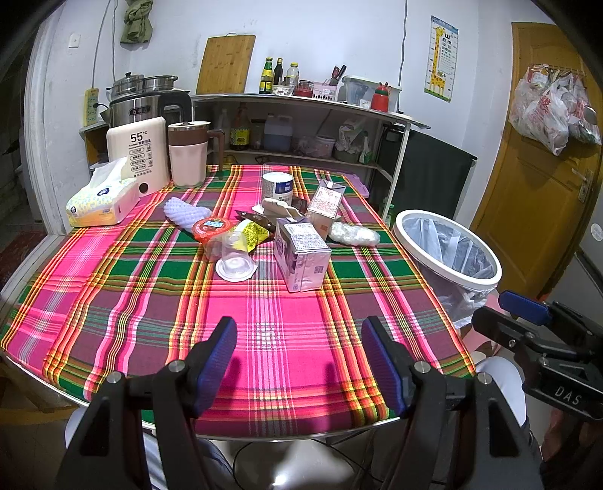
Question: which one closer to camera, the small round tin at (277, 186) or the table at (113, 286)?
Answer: Of the small round tin at (277, 186) and the table at (113, 286), the lower depth value goes to the table.

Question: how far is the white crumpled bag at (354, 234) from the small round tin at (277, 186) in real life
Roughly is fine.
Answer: The straight-line distance between the small round tin at (277, 186) and the white crumpled bag at (354, 234) is 5 in.

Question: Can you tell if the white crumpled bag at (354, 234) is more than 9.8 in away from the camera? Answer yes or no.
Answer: Yes

